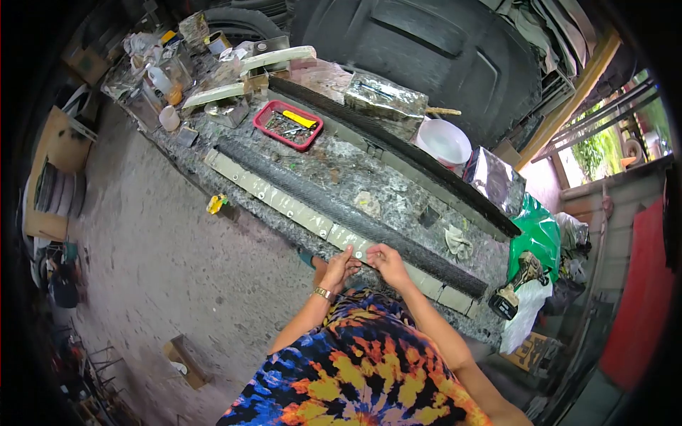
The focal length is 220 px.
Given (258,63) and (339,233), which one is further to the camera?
(258,63)

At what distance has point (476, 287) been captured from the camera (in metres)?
0.580

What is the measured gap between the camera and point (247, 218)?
1444mm

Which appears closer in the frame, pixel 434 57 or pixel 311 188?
pixel 311 188

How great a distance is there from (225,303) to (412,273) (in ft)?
4.486

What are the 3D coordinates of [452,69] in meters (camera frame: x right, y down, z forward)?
(0.660, -0.944, 1.027)

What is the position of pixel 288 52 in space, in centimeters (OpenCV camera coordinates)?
(-23.4, -64.1, 64.3)

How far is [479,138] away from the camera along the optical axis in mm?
1234

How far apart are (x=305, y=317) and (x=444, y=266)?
0.417 meters

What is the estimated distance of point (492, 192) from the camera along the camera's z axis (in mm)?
605

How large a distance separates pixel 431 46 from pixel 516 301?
4.616ft

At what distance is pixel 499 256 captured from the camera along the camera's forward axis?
65.1cm

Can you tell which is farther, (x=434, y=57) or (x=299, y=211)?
(x=434, y=57)

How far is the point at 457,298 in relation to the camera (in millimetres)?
562

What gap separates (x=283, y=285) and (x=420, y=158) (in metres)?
1.178

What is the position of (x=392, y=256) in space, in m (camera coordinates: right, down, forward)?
(0.100, 0.089, 0.484)

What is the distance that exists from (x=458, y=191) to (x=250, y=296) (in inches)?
55.16

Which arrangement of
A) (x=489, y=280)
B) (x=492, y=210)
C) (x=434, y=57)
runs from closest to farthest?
(x=492, y=210)
(x=489, y=280)
(x=434, y=57)

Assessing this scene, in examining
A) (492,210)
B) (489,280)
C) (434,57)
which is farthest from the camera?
(434,57)

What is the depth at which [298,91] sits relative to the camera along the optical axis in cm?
63.9

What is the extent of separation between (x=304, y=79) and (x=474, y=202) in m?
0.780

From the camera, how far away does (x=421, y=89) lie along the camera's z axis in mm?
1230

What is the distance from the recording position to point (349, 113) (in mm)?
608
